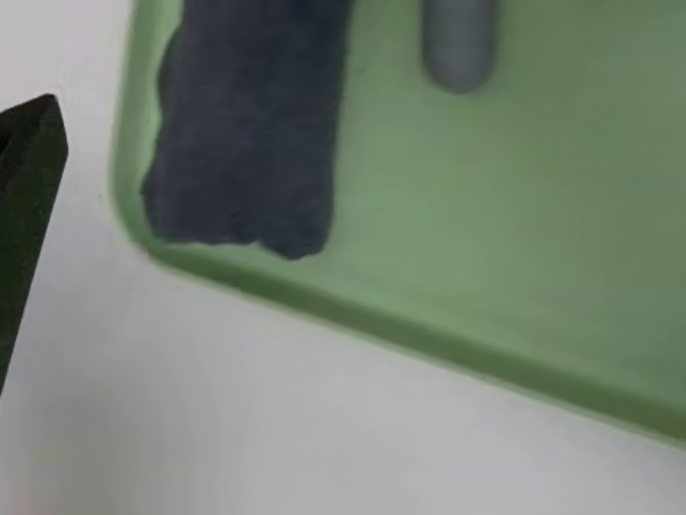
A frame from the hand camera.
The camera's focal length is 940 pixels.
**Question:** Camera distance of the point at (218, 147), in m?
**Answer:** roughly 0.293 metres

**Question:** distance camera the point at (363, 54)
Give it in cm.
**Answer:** roughly 31.3 centimetres

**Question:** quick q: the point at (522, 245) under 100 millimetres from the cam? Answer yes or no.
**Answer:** no

